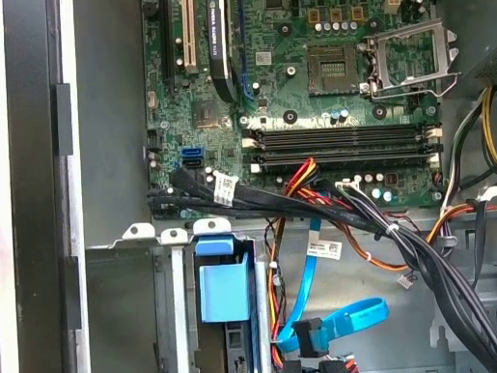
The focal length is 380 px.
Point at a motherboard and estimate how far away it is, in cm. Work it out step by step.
Location: (328, 82)
Endpoints: (147, 103), (437, 103)
Apparent span = 437 - 147 = 290 px
Real span ≈ 24.4 cm
Depth = focal length * real span / apparent span = 380 * 24.4 / 290 = 32.0 cm
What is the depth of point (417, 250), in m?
0.254
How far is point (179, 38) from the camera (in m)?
0.316
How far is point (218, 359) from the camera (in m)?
0.182
